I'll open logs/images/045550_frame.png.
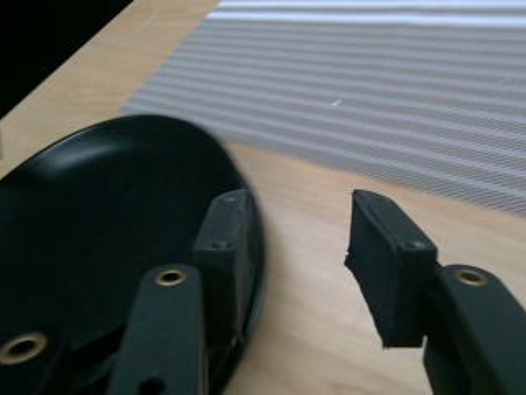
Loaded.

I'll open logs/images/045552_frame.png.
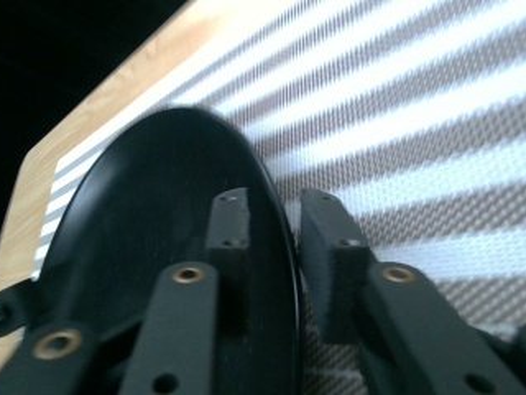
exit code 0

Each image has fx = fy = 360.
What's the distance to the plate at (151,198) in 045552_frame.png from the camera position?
Close to 191 mm.

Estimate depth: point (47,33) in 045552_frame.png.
Looks like 1153 mm.

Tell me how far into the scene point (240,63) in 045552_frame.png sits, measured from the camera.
187 mm or so.

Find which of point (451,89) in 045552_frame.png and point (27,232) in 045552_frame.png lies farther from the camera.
Point (27,232) in 045552_frame.png is deeper.

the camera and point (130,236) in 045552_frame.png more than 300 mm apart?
nope

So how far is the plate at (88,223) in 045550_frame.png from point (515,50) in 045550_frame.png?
Around 305 mm, point to point.

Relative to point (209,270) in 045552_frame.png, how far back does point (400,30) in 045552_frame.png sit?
Close to 56 mm.

